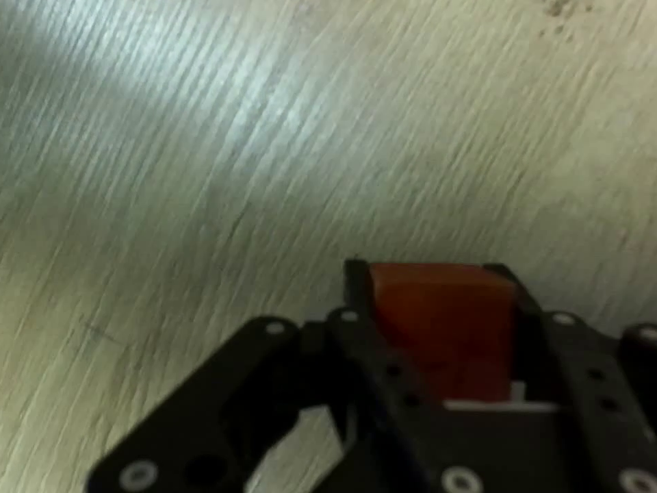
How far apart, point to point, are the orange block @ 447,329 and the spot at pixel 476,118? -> 7.7 centimetres
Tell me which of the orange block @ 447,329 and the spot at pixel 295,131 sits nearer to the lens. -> the orange block @ 447,329
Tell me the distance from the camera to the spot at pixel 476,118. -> 17.2 centimetres
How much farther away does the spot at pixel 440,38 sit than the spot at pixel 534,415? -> 7.6 centimetres
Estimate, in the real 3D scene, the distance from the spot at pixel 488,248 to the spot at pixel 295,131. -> 7.9 centimetres
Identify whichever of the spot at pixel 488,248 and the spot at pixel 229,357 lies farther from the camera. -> the spot at pixel 488,248
